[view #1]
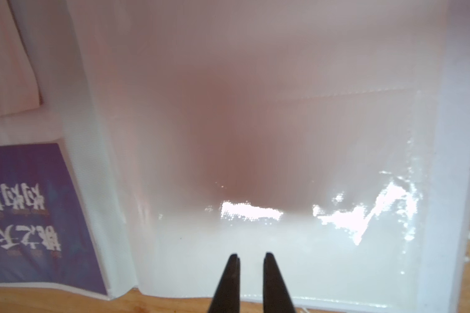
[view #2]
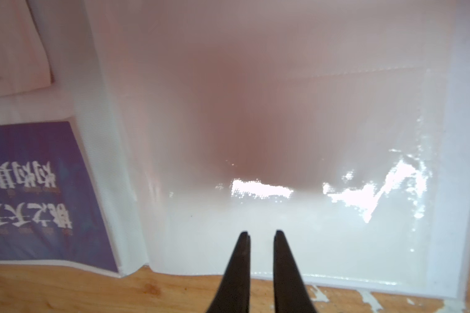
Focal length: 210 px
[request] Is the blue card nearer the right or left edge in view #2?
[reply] left
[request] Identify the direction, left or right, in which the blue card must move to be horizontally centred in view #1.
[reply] right
